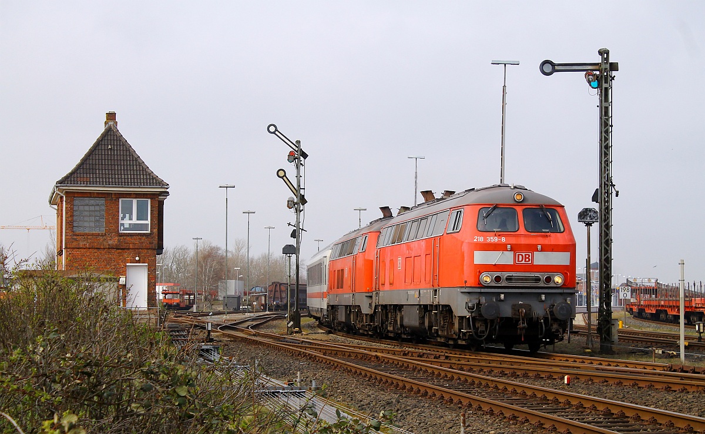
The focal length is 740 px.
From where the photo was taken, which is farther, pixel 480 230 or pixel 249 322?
pixel 249 322

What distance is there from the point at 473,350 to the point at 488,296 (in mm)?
2181

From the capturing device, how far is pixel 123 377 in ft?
14.5

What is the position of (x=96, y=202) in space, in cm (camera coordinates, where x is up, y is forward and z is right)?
(56, 2736, -954)

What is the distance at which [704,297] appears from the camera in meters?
40.5

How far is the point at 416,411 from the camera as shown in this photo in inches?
388

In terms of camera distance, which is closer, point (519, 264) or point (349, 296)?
point (519, 264)

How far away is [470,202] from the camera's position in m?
16.4

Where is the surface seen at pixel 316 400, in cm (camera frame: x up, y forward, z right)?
(-252, 1012, -50)

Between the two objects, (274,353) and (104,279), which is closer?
(104,279)

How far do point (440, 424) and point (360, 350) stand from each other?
1039 centimetres

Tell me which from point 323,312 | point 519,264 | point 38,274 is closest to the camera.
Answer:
point 38,274

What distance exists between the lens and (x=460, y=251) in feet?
52.8

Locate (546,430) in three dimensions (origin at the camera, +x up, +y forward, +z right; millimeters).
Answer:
(-2424, 8344, 2204)

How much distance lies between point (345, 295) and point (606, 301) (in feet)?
38.8

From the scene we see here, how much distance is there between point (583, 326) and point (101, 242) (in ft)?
69.5

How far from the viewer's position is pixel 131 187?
90.2 ft

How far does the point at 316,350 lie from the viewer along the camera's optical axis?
19500mm

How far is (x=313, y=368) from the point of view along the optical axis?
15508mm

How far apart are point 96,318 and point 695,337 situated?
21.1m

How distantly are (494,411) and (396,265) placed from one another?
38.0 feet

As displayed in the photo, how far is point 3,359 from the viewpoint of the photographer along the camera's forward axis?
5.27 metres

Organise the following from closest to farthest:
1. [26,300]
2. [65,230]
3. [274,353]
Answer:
[26,300], [274,353], [65,230]
